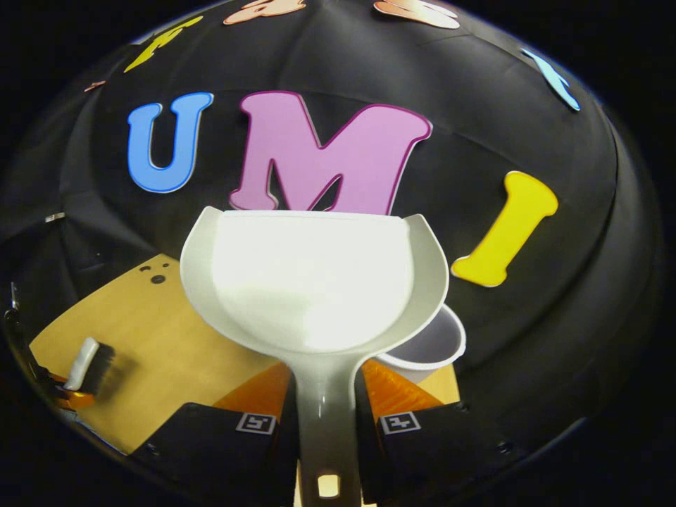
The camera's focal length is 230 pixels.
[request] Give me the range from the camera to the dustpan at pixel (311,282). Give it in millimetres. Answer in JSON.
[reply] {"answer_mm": 169}
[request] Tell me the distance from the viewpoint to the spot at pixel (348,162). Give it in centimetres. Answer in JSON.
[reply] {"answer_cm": 29.4}
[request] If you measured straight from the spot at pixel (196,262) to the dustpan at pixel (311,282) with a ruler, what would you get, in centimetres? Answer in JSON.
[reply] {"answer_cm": 9.1}
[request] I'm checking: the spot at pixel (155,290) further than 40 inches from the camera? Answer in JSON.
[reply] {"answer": false}
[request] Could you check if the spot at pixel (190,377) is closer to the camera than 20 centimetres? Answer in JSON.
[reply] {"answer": false}
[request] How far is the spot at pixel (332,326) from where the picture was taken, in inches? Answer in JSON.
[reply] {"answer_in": 6.1}
